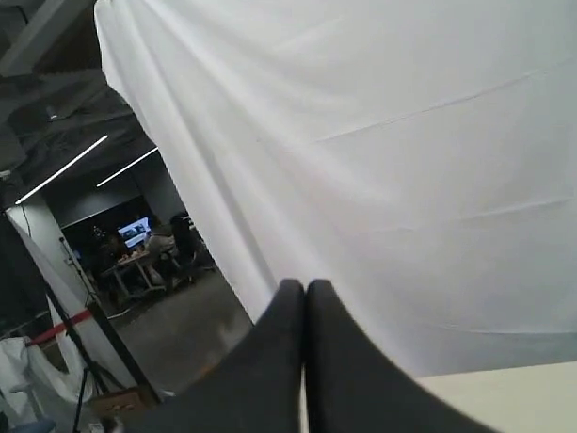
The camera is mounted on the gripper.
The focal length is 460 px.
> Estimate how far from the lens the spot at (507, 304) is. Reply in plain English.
Measured from the camera, the spot at (507, 304) is 0.972 meters away.
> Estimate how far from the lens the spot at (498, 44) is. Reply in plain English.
Measured from the camera, the spot at (498, 44) is 0.786 meters away.
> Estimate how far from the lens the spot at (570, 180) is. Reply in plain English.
Measured from the camera, the spot at (570, 180) is 0.824 meters away.
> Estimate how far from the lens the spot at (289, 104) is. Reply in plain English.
Measured from the camera, the spot at (289, 104) is 1.022 meters away.
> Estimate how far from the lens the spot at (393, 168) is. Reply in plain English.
Measured from the camera, the spot at (393, 168) is 0.963 meters away.
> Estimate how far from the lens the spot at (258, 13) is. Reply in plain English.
Measured from the camera, the spot at (258, 13) is 0.973 meters away.
